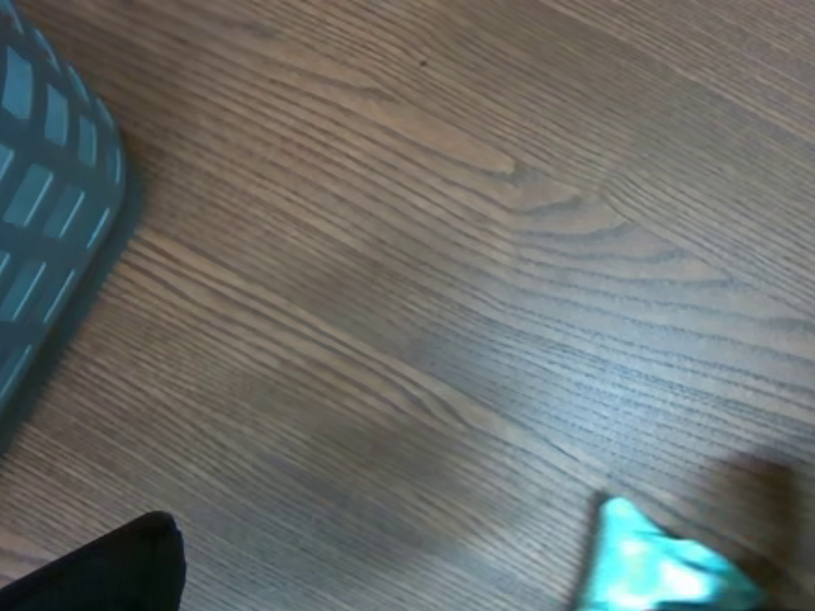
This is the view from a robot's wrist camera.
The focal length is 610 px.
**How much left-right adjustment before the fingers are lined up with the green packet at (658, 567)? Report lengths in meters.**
The off-center distance of the green packet at (658, 567) from the gripper centerline is 0.083m right.

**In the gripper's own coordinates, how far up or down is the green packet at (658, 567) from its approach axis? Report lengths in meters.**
The up/down offset of the green packet at (658, 567) from the tool axis, in the gripper's own frame, is 0.167m down.

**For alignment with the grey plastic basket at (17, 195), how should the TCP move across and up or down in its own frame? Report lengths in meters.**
The in-plane displacement from the gripper axis to the grey plastic basket at (17, 195) amounts to 0.162m left and 0.026m up.

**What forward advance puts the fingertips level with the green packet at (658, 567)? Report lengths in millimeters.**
Projected onto the approach axis, the distance from the fingertips to the green packet at (658, 567) comes to 152mm.

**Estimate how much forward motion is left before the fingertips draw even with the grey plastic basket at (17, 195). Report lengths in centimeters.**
For the fingertips to be even with the grey plastic basket at (17, 195), the arm must advance 13.2cm.

